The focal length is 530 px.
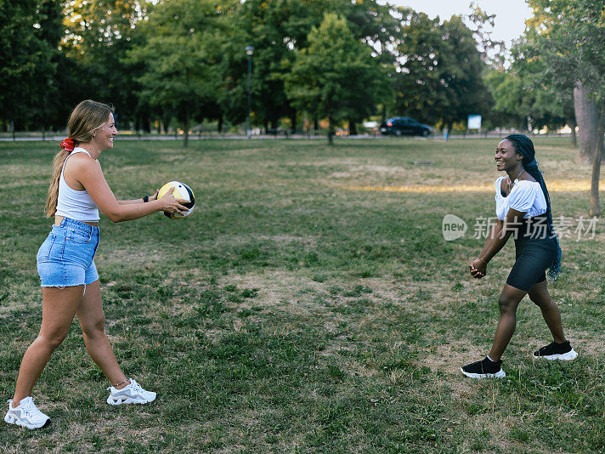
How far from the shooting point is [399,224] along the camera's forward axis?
36.8 feet

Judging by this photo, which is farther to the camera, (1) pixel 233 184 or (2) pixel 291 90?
(2) pixel 291 90

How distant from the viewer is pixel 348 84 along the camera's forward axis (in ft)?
112

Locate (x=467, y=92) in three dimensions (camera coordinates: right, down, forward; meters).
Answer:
(19.40, -15.82, 62.67)

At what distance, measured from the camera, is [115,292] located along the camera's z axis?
6.65 meters

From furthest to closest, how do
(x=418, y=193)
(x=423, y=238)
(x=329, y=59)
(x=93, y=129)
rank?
(x=329, y=59) → (x=418, y=193) → (x=423, y=238) → (x=93, y=129)

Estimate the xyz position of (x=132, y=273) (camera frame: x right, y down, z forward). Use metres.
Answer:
(-2.41, 0.66, 7.49)

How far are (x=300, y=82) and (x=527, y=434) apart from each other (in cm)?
3287

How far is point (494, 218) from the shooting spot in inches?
453

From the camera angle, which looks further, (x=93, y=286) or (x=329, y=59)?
(x=329, y=59)

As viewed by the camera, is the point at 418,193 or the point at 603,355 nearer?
the point at 603,355

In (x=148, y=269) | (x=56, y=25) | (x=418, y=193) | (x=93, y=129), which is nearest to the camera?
(x=93, y=129)

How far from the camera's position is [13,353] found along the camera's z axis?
4.74 metres

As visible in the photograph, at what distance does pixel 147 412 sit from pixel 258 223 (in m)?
7.62

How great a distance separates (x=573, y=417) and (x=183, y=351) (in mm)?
3282

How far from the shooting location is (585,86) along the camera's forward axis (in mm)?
11673

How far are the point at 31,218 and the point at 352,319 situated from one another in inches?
338

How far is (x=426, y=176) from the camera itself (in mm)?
20267

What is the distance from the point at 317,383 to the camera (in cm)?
436

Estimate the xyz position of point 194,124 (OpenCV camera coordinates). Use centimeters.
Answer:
(-1548, -1463, 7536)

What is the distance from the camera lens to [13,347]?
192 inches

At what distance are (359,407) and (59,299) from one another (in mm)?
2268

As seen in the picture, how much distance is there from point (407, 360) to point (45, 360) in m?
3.01
